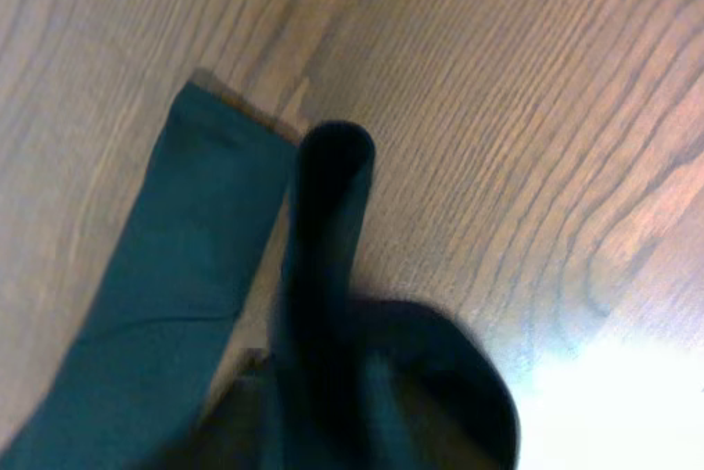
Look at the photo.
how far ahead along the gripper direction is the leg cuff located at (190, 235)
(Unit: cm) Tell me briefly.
18.2 cm more.
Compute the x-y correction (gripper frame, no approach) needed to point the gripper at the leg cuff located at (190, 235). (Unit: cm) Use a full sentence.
Move the gripper 8.1 cm to the left and 5.6 cm down.
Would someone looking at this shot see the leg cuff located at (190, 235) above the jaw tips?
Yes.
